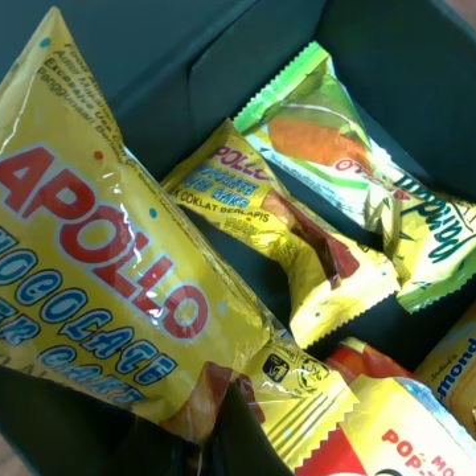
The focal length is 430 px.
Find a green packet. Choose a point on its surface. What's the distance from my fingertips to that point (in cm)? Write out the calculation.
Where the fingertips would meet: at (190, 390), depth ≈ 9.5 cm
Green packet: at (446, 233), depth ≈ 16.2 cm
Ahead = object depth − fingertip depth = 16.2 − 9.5 = 6.7 cm
Right of the fingertips ≈ 9.7 cm
Down from the fingertips ≈ -3.6 cm
Straight-line distance = √(ahead² + right² + down²) = √(6.7² + 9.7² + (-3.6)²) = 12.3 cm
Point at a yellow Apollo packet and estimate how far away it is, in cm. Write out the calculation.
Position in the image: (222, 183)
Edge pixels: (205, 142), (355, 315)
Size in pixels = √((355 − 205)² + (315 − 142)²) = 229 px
Actual size ≈ 9.7 cm
Distance = focal length × actual size ÷ size in pixels = 430 × 9.7 ÷ 229 = 18.2 cm
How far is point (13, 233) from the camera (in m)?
0.055
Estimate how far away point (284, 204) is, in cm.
16.9
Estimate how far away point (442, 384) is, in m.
0.166
